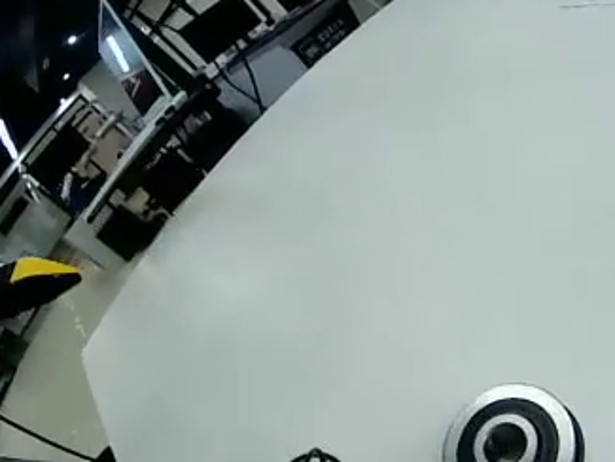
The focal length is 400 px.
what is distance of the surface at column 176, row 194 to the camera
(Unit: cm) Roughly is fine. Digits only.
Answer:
323
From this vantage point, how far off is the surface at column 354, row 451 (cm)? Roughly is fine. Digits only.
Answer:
14
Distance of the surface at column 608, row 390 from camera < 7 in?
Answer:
yes
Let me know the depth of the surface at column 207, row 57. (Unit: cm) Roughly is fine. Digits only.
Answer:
228
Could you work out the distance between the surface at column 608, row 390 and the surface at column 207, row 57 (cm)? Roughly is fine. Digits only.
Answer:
257
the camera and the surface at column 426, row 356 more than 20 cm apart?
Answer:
no
